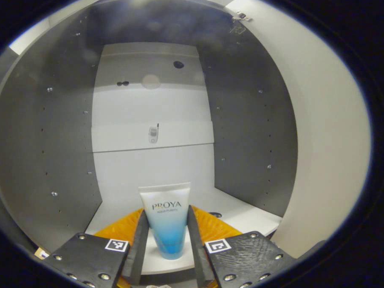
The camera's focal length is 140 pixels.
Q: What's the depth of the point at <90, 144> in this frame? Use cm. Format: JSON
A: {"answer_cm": 28.8}
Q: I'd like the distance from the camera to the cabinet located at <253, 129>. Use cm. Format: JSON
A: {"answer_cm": 25.7}
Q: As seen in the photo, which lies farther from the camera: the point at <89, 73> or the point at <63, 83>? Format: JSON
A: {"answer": "point at <89, 73>"}
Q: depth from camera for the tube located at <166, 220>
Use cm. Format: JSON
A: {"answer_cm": 11.0}
